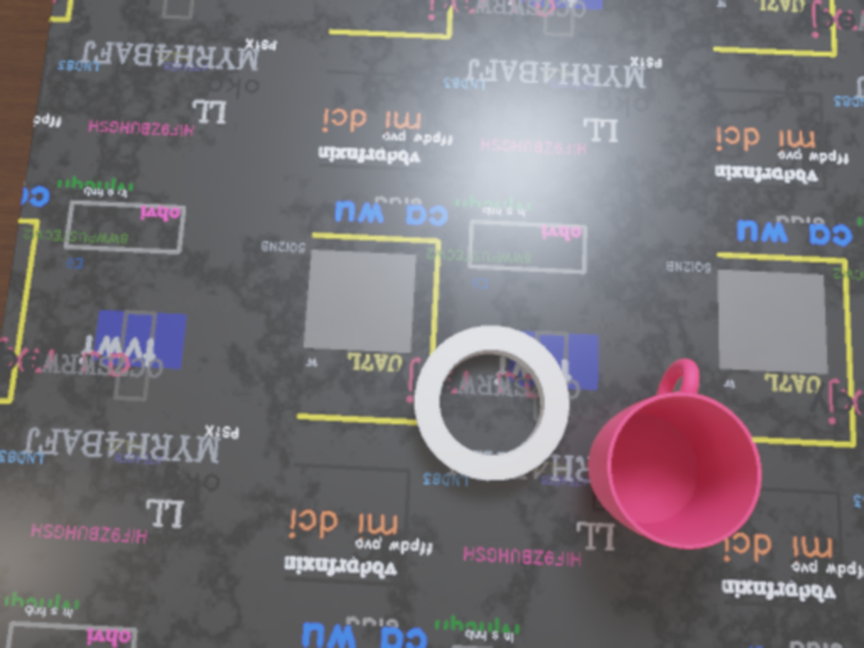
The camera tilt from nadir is 10 deg.
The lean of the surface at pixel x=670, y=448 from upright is 90 deg.
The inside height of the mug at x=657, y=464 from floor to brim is 89 mm.
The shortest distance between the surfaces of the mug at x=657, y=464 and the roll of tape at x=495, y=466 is 23 mm.
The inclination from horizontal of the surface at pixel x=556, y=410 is 0 deg.
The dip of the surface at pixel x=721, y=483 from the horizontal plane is 85 deg.
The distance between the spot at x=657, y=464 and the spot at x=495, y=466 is 122 mm.
